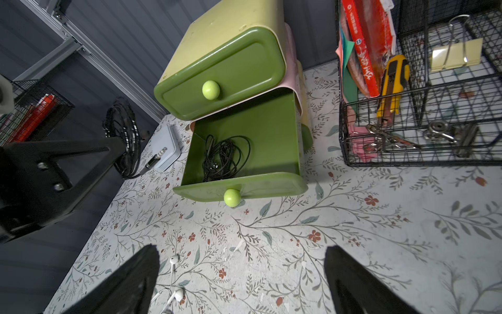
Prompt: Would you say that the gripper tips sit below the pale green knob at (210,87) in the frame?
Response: Yes.

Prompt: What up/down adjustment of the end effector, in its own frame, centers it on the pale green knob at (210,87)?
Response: Move the gripper 56 millimetres up.

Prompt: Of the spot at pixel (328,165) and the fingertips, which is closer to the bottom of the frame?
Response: The fingertips are nearer the bottom of the frame than the spot at pixel (328,165).

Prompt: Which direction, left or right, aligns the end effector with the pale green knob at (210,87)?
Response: The answer is left.

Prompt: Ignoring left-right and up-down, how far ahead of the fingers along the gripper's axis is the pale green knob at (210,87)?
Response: Around 186 millimetres forward.

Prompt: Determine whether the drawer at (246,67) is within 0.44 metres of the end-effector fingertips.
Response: yes

